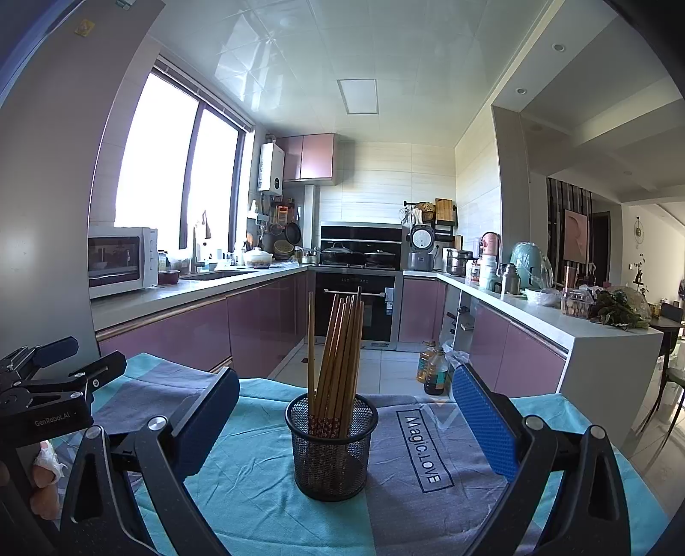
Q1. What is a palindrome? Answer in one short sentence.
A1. A palindrome is a word or phrase that reads the same forwards and backwards.

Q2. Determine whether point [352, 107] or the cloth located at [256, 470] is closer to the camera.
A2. The cloth located at [256, 470].

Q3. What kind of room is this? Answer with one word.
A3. Kitchen

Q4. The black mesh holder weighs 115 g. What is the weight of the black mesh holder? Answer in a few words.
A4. 115 g

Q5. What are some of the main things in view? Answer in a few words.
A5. Chopsticks, mesh holder, cloth, microwave, oven, cabinets, window

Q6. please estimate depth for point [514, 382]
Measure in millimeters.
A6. 768 mm.

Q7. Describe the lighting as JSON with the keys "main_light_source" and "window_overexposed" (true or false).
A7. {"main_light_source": "window", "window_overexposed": true}

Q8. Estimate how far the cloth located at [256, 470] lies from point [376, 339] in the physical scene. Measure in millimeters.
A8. 2244 mm.

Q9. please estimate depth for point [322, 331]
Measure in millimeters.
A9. 2500 mm.

